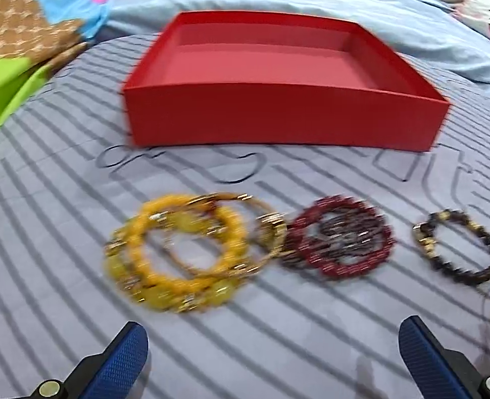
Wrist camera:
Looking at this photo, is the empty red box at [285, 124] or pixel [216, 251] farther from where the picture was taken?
The empty red box at [285, 124].

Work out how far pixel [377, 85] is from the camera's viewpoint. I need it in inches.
12.2 in.

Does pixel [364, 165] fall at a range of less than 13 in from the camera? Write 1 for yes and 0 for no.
1

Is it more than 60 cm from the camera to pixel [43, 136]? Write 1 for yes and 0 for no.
0

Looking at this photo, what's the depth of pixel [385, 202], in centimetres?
19.0 cm.

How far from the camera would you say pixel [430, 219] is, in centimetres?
17.5 cm.

